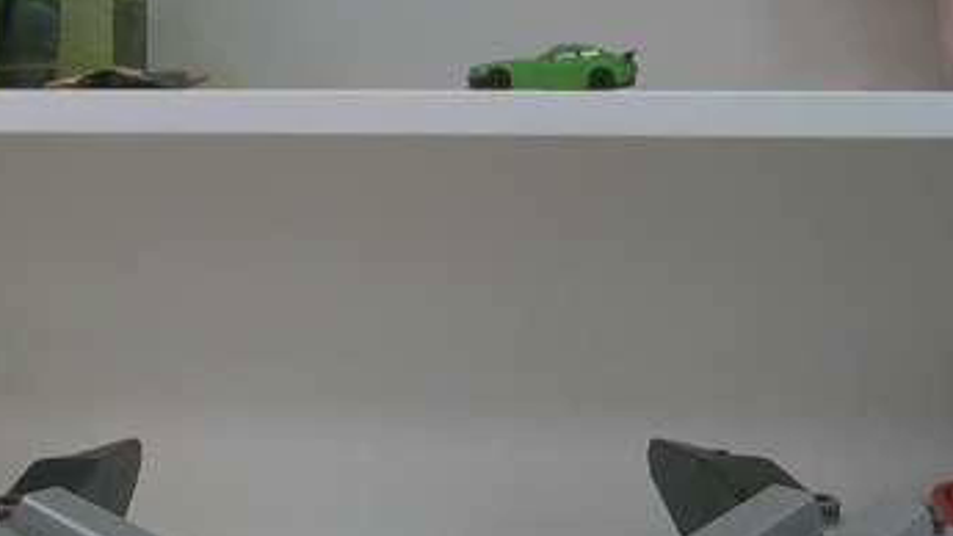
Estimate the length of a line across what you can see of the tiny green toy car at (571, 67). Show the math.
Real span: about 7.9 cm
Edge pixels: (473, 67), (636, 67)
Span in pixels = 636 - 473 = 163 px
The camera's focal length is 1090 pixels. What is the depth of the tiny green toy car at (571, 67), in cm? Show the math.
Depth = focal length * real span / span in pixels = 1090 * 7.9 / 163 = 52.8 cm
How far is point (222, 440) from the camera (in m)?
0.717
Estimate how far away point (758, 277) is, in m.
0.670
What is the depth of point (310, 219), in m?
0.697
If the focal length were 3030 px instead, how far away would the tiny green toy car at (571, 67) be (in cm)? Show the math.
Depth = focal length * real span / span in pixels = 3030 * 7.9 / 163 = 146.9 cm
